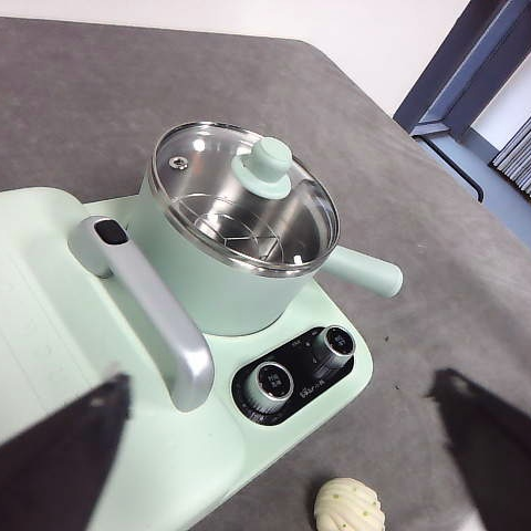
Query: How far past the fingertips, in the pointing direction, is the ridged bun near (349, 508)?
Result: roughly 18.9 centimetres
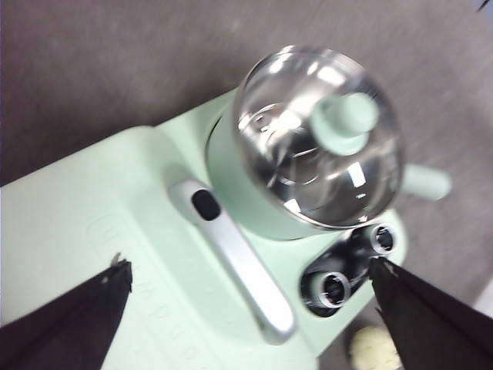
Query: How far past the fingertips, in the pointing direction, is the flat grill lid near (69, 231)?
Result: roughly 11.6 centimetres
